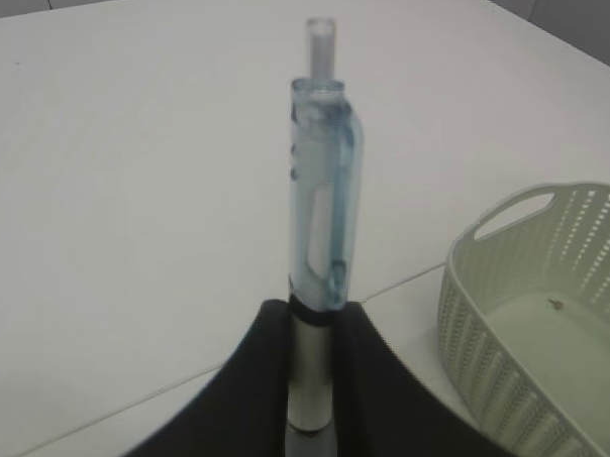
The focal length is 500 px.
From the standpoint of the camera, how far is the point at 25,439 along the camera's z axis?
0.28 meters

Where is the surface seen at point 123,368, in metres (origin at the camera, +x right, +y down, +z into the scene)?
(-0.113, 0.087, 0.315)

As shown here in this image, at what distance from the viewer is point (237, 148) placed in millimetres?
472

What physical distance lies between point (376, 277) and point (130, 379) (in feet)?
0.59

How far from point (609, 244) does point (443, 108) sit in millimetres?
252

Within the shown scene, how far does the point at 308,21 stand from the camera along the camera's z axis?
0.66 m

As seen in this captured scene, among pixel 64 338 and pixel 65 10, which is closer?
pixel 64 338

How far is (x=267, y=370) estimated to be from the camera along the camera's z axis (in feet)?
0.29

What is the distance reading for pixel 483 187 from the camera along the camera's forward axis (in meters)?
0.45

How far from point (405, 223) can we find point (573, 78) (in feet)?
1.10

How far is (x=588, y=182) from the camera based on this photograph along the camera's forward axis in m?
0.31

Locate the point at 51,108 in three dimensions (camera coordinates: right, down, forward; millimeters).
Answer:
(-259, -123, 506)

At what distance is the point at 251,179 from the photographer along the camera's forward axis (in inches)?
17.42

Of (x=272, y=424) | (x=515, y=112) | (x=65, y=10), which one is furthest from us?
(x=65, y=10)

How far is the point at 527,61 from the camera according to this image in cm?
60.9

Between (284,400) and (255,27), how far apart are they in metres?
0.63

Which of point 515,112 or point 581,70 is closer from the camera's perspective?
point 515,112
